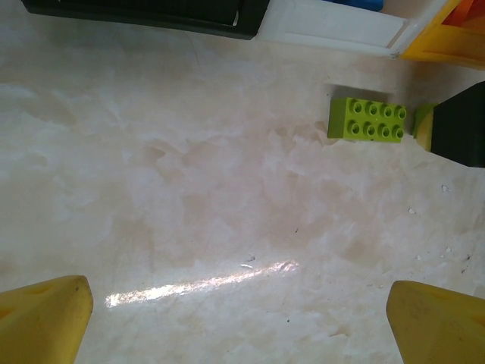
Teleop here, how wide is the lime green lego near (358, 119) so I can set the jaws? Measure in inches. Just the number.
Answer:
1.2
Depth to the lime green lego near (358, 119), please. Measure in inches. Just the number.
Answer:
9.2
